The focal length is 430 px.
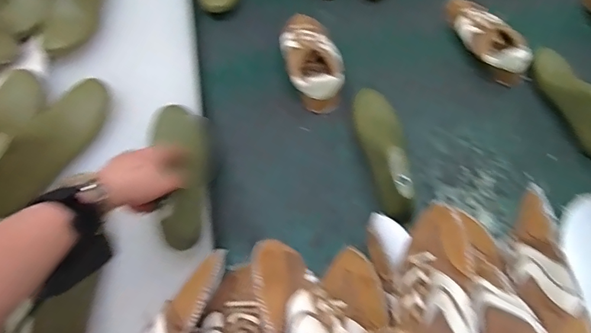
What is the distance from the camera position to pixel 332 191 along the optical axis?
27.29 inches

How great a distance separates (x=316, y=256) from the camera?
63.9 centimetres

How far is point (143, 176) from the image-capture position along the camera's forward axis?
0.490 meters

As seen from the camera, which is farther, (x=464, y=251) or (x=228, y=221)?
(x=228, y=221)

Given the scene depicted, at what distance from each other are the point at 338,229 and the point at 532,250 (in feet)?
0.922

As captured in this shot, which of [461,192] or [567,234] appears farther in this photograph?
[461,192]

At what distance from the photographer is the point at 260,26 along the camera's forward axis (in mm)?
890

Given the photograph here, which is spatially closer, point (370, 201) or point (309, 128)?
point (370, 201)

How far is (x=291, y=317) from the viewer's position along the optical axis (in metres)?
0.325

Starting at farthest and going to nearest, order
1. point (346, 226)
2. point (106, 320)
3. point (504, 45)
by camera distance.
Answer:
1. point (504, 45)
2. point (346, 226)
3. point (106, 320)

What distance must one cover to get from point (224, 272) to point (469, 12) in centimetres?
65.1

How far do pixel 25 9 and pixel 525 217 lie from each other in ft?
2.745

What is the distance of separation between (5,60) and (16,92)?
0.305ft

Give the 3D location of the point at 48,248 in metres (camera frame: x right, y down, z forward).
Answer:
(-0.203, 0.068, 0.393)

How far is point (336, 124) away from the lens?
0.753 metres

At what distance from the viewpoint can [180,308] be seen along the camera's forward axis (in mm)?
448

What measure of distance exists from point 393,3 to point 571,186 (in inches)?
20.26

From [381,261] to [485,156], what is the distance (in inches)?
11.73

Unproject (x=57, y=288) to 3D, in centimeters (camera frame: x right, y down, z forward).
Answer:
(-21.7, 11.2, 43.6)

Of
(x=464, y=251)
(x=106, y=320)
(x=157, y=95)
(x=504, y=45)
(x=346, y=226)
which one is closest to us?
(x=464, y=251)

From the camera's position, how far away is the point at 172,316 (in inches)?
17.46

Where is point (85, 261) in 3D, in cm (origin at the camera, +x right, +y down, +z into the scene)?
(-19.9, 9.1, 45.1)

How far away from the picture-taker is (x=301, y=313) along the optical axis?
0.327 metres
